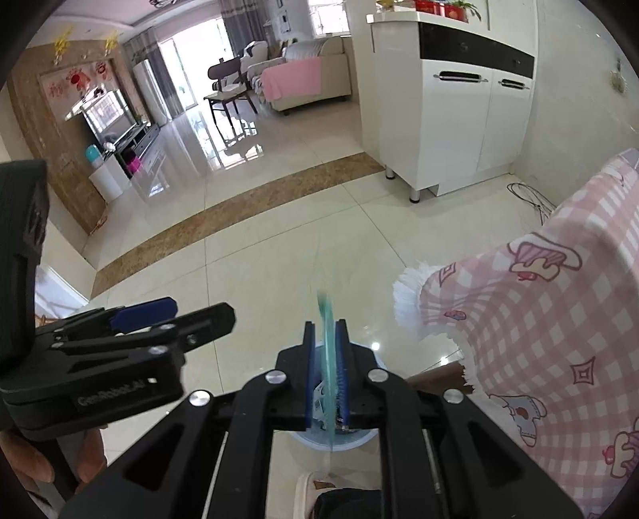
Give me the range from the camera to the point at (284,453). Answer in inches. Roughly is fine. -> approximately 23 in
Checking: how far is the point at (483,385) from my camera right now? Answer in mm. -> approximately 201 mm
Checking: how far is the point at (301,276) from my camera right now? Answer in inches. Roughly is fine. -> approximately 37 in
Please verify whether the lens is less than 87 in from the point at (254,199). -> yes
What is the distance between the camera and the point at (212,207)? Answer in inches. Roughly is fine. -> approximately 53 in
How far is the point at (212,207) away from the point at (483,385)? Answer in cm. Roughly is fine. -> approximately 150 cm
